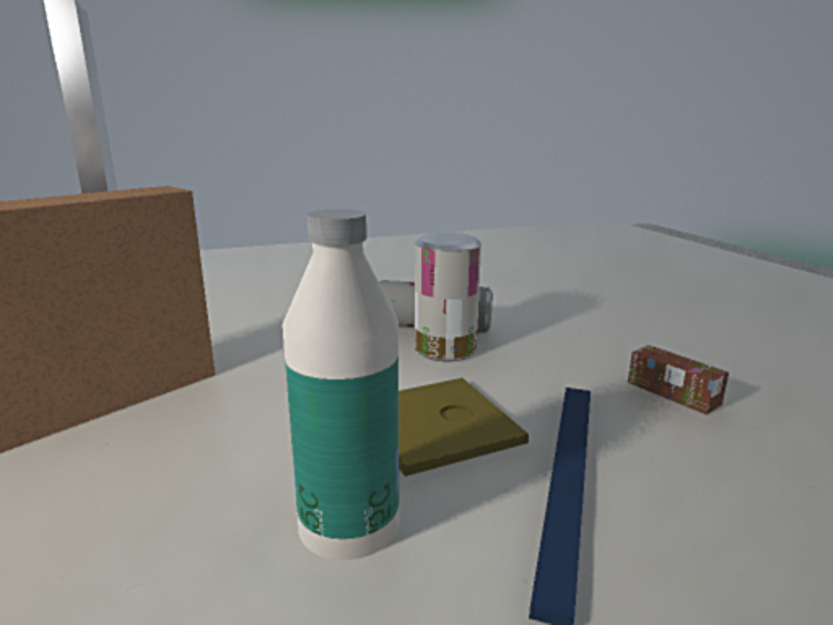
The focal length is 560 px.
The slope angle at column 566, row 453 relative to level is 0 degrees.
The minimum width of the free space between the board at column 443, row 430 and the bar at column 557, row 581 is 2.1cm.
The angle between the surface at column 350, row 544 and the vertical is 0 degrees.
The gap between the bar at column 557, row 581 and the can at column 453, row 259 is 11.0cm.
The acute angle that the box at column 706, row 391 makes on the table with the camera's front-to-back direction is 38 degrees.
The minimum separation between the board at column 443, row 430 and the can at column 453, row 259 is 4.9cm.
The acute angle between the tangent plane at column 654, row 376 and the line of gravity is 0 degrees.
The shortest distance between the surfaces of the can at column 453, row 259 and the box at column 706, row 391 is 15.2cm.
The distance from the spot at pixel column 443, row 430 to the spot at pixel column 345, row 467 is 14.9cm.
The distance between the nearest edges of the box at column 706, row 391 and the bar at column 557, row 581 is 5.5cm.
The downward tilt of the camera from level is 20 degrees.
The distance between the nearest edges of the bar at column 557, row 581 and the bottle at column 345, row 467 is 8.5cm.
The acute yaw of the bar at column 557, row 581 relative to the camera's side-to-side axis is 72 degrees.
